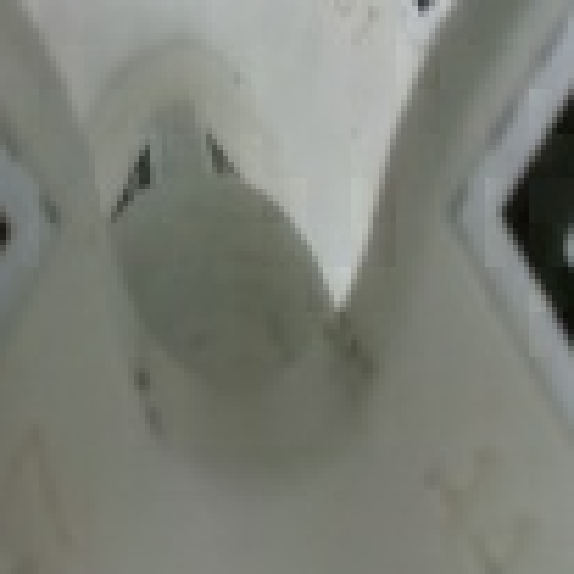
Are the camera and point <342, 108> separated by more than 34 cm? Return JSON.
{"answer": false}
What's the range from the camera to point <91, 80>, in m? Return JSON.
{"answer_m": 0.168}
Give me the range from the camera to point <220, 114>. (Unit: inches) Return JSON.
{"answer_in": 6.5}
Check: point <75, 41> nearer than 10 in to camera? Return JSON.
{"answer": true}
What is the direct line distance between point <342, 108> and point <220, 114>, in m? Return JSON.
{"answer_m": 0.027}
